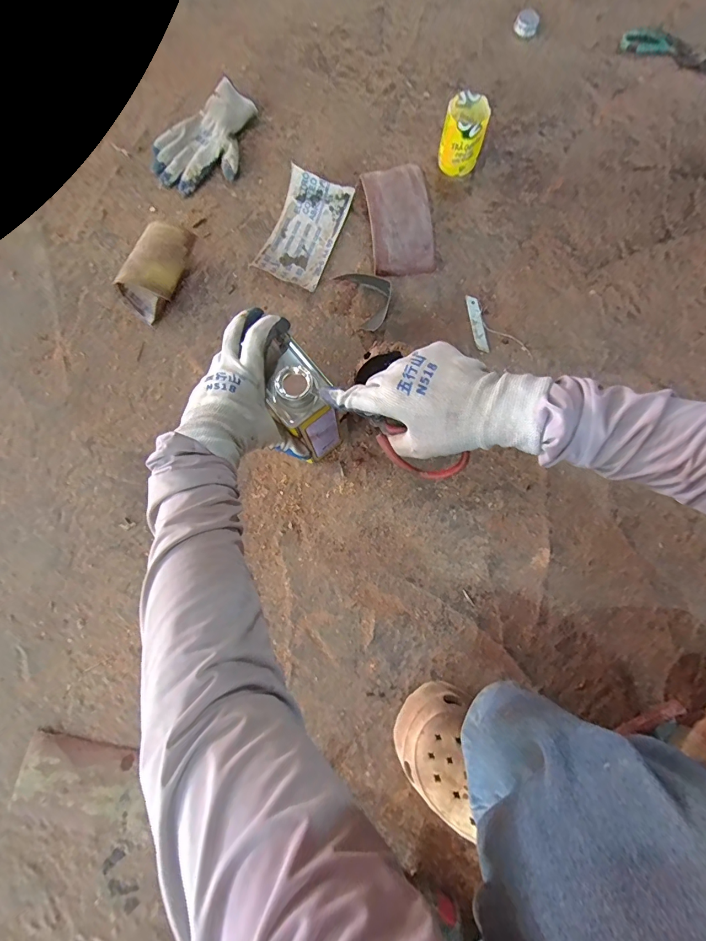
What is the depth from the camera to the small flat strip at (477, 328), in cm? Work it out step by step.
Edges: (470, 296), (484, 353)
Actual size across the line of sight ≈ 8.9 cm
Apparent size = √((484 - 470)² + (353 - 296)²) = 59 px
Focal length ≈ 400 px
Depth = focal length × actual size / apparent size = 400 × 8.9 / 59 = 60.3 cm
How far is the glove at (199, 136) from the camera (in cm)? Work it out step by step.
Edges: (164, 186), (255, 104)
Actual size across the line of sight ≈ 20.1 cm
Apparent size = √((255 - 164)² + (186 - 104)²) = 122 px
Depth = focal length × actual size / apparent size = 400 × 20.1 / 122 = 65.9 cm
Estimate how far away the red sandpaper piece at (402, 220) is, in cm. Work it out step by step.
Edges: (392, 167), (408, 275)
Actual size across the line of sight ≈ 17.1 cm
Apparent size = √((408 - 392)² + (275 - 167)²) = 109 px
Depth = focal length × actual size / apparent size = 400 × 17.1 / 109 = 62.8 cm
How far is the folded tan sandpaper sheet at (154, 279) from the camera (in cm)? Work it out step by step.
Edges: (185, 227), (135, 311)
Actual size across the line of sight ≈ 14.3 cm
Apparent size = √((185 - 135)² + (311 - 227)²) = 98 px
Depth = focal length × actual size / apparent size = 400 × 14.3 / 98 = 58.4 cm
